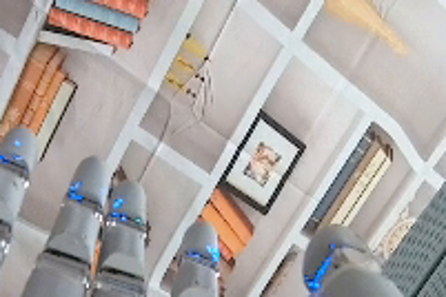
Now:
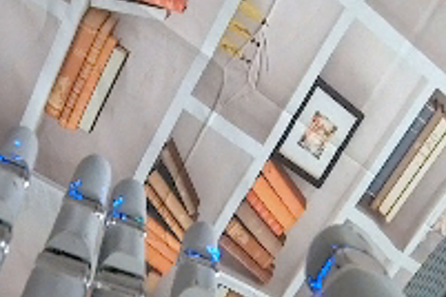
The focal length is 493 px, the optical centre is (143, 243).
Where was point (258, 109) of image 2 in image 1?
[204, 140]
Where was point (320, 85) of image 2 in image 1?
[263, 117]
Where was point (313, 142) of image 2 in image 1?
[258, 171]
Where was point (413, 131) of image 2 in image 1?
[353, 161]
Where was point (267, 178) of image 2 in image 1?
[215, 205]
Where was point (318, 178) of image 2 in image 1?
[264, 205]
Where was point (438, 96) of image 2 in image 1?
[374, 129]
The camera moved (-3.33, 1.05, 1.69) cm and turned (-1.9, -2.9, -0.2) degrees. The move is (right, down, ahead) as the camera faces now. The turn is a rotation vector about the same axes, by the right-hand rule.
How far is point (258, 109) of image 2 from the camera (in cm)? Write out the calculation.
Same point in image 1: (204, 140)
Lens distortion: small, but non-square pixels can throw off triangulation
Depth by eye ≈ 64.1 cm
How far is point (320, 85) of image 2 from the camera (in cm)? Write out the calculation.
Same point in image 1: (263, 117)
Lens distortion: small, but non-square pixels can throw off triangulation
Depth by eye ≈ 64.4 cm
